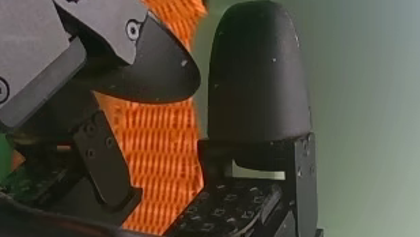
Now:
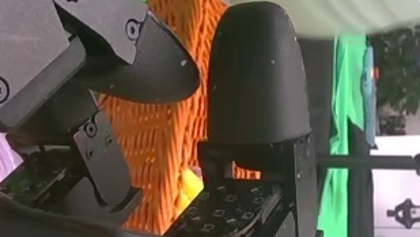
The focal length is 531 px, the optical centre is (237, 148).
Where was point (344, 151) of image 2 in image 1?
hidden
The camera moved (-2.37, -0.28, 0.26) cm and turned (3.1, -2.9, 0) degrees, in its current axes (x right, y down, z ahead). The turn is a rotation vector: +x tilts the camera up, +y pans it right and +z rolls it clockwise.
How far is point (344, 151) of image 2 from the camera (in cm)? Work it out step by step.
In image 1: hidden, so can't triangulate
Depth by eye: about 108.2 cm
